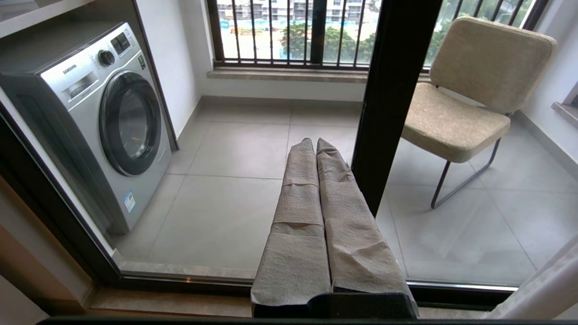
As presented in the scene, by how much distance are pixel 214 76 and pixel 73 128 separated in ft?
3.81

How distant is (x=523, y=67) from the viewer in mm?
1333

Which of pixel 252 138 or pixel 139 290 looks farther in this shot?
pixel 252 138

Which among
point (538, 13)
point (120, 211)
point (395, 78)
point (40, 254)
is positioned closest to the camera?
point (395, 78)

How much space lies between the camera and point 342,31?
187.2cm

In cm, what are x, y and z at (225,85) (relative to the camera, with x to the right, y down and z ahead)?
(-45.1, -60.0, 205.9)

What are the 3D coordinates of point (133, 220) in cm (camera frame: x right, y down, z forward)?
(-72.8, 23.1, 136.7)

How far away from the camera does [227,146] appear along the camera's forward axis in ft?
5.92

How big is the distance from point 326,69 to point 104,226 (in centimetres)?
158.3

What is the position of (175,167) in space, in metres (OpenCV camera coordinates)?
(-0.654, -0.018, 1.682)

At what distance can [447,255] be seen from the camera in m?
1.30

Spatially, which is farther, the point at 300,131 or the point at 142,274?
the point at 300,131

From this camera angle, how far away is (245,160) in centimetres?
172.5

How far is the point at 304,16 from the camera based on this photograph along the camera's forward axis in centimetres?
184.1

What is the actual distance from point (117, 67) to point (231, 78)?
0.93 metres

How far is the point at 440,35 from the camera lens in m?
1.76

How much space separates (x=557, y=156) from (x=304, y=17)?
1720 millimetres

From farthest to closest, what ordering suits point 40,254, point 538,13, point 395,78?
1. point 538,13
2. point 40,254
3. point 395,78

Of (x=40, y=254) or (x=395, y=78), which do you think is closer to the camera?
(x=395, y=78)

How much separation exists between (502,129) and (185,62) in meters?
1.80

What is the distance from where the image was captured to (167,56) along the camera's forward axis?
1.62 meters

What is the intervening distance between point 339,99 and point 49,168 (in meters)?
1.65

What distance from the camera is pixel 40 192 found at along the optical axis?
827mm
